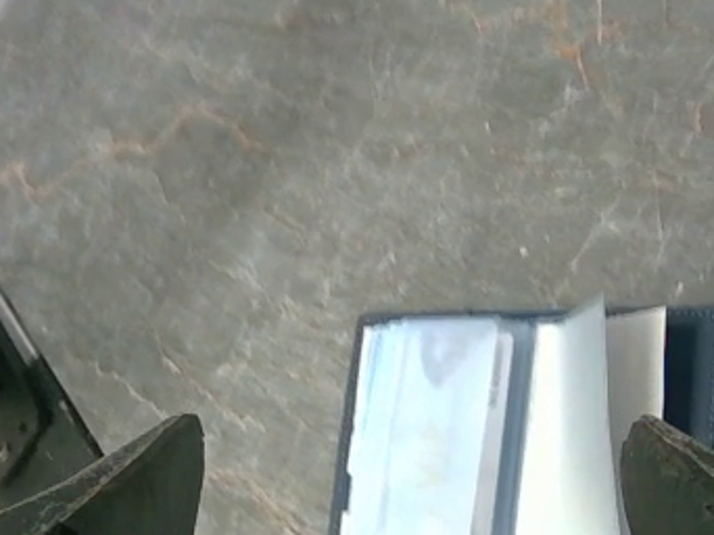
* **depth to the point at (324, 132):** 417 mm
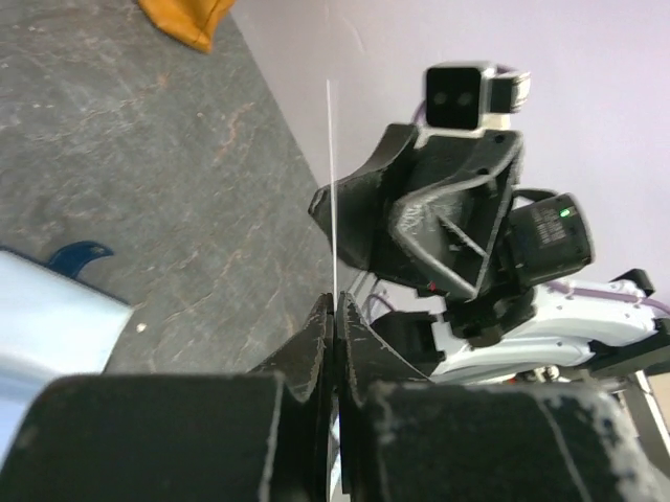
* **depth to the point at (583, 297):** 408 mm
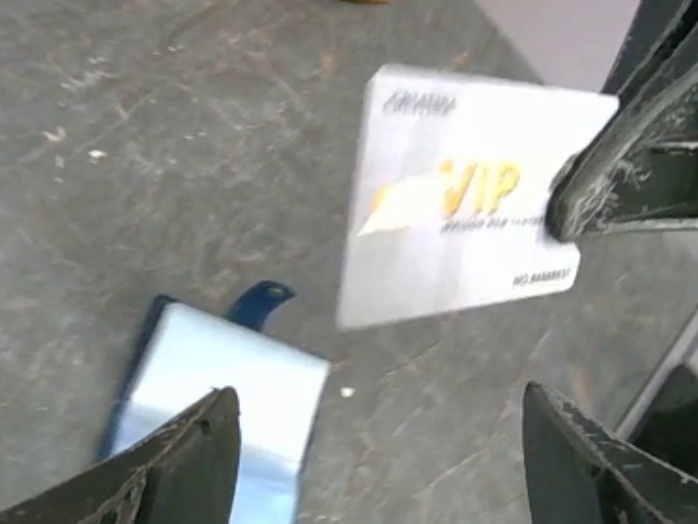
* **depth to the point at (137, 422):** 360 mm
